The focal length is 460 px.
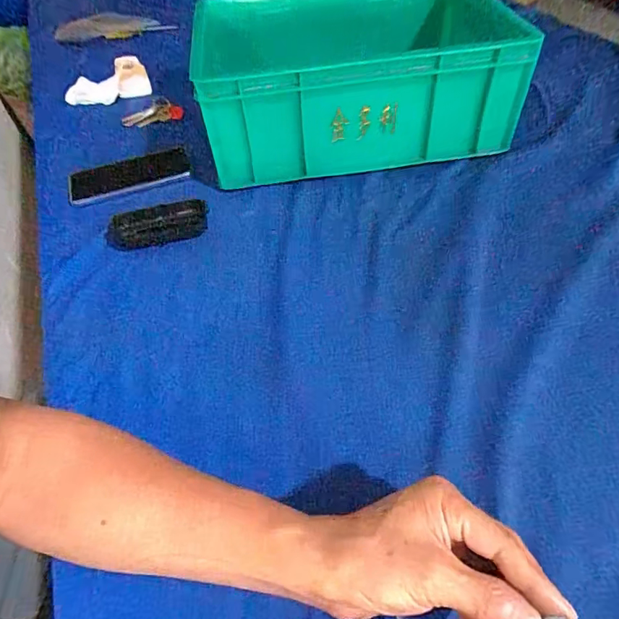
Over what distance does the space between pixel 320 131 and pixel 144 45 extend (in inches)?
28.90

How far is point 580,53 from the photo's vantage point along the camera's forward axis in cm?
71.4

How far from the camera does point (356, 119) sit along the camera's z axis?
564 mm

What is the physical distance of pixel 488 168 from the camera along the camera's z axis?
0.591 meters

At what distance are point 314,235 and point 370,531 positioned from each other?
0.395 meters

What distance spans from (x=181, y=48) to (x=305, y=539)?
1.100 m

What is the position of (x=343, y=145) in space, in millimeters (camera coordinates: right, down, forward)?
(44, -209, 593)

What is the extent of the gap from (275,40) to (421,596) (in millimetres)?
888

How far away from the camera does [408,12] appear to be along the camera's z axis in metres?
0.775

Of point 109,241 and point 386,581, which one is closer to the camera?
point 386,581

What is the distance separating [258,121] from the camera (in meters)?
0.576

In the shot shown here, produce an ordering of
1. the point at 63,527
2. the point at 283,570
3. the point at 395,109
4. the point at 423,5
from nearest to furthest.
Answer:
the point at 283,570
the point at 63,527
the point at 395,109
the point at 423,5

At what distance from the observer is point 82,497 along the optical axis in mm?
297

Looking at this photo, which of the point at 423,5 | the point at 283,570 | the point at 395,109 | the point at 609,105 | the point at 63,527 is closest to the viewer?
the point at 283,570

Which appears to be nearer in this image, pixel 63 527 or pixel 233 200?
pixel 63 527

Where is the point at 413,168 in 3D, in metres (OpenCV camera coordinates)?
(0.137, -0.184, 0.608)

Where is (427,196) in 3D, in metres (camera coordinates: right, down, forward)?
(0.146, -0.140, 0.575)

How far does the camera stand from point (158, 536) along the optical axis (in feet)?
0.957

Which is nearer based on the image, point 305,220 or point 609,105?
point 305,220

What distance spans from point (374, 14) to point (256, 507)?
2.623 feet

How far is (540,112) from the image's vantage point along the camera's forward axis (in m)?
0.671

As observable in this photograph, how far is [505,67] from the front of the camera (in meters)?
0.538
